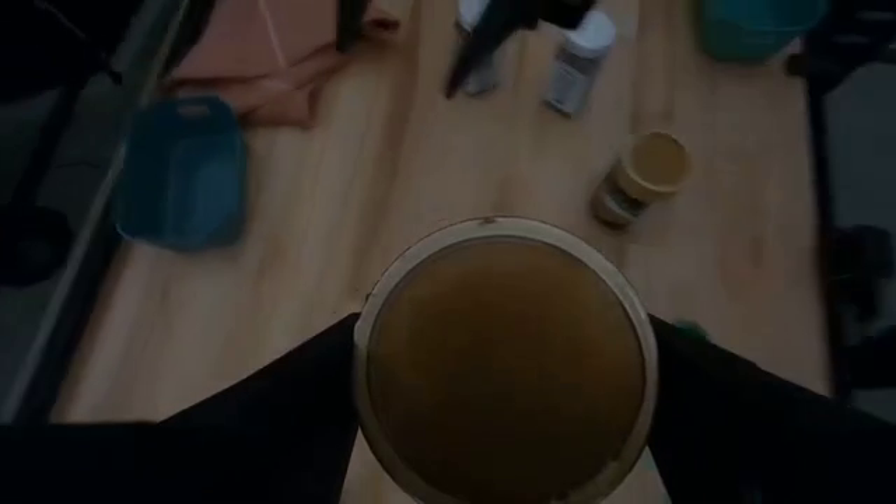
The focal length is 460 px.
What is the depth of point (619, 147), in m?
0.499
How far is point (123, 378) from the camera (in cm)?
43.2
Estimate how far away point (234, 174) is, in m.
0.447
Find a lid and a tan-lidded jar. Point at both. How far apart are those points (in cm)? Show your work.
Lid: pixel (590, 39), depth ≈ 41.0 cm
Tan-lidded jar: pixel (648, 174), depth ≈ 36.9 cm
Offset in the image plane ≈ 13.5 cm
Depth offset = 41.0 − 36.9 = 4.1 cm
Total distance = √(offset in the image plane² + depth offset²) = √(13.5² + 4.1²) = 14.1 cm
